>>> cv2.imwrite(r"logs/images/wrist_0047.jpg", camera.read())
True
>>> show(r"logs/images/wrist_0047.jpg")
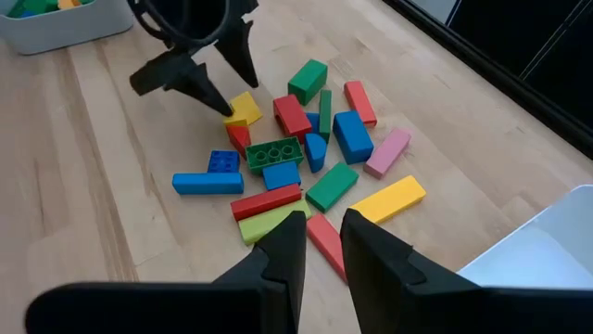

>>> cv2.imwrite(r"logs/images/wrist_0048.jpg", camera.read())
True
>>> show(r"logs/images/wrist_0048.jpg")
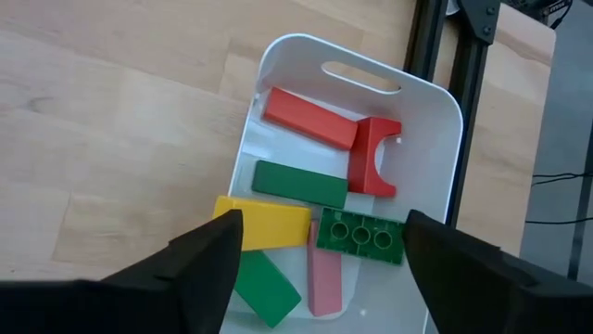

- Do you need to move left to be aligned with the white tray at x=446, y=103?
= no
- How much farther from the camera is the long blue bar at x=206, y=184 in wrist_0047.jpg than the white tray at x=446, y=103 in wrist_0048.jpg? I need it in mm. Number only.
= 128
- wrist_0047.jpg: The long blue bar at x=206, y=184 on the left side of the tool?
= yes
